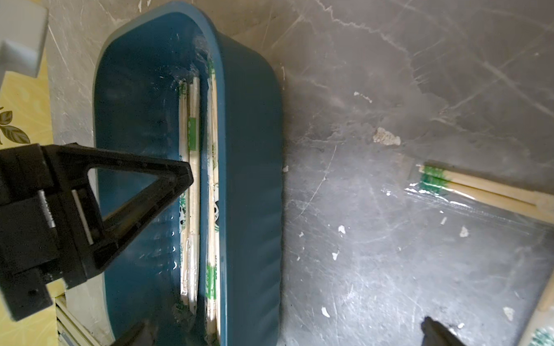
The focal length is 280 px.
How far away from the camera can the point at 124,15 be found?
32.4cm

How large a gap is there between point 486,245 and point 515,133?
0.05 m

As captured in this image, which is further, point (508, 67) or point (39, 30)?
point (39, 30)

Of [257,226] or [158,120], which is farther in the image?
[158,120]

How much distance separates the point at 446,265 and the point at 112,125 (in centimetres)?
25.5

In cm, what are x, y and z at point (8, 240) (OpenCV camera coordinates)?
(-11.7, 2.7, 12.1)

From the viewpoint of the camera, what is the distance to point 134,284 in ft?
0.85

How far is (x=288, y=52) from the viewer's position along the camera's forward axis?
190 millimetres

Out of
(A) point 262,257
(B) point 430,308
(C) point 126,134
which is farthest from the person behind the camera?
(C) point 126,134

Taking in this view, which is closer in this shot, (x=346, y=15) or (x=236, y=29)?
(x=346, y=15)

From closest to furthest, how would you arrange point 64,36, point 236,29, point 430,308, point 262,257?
point 430,308, point 262,257, point 236,29, point 64,36

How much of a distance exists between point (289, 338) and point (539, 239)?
162mm

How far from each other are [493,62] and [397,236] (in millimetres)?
89

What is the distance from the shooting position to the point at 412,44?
0.472 ft

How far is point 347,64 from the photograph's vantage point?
0.541 ft

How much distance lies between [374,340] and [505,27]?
164 millimetres

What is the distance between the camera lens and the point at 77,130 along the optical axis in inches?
17.14

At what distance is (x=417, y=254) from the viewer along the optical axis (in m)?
0.15

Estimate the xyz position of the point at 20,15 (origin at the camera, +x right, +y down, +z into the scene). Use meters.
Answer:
(-0.134, -0.077, 0.146)

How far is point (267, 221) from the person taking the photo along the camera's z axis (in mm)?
178

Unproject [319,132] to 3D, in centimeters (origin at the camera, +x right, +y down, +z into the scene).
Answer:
(2.7, -2.4, 18.0)

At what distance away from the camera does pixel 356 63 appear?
0.531ft

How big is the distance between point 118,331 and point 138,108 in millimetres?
186
